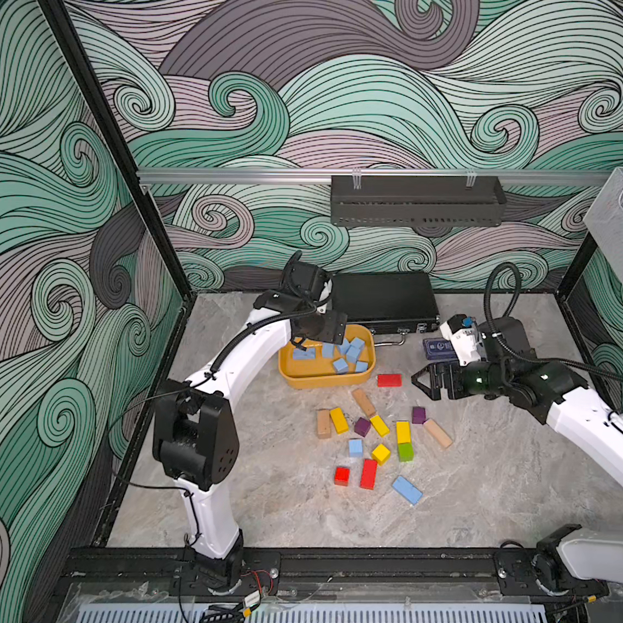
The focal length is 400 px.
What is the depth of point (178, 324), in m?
1.218
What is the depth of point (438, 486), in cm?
85.9
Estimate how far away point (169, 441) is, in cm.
50.5
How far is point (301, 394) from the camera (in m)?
1.012
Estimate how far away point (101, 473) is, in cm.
87.3
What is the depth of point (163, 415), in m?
0.491
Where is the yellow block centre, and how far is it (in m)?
(378, 424), 0.942 m
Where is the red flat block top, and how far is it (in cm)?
(382, 379), 103.9 cm
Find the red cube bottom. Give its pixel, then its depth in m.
(342, 476), 0.867 m
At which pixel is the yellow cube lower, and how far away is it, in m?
(381, 453), 0.884 m
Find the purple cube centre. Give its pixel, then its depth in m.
(362, 426), 0.931 m
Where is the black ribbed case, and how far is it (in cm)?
(360, 296), 118.1 cm
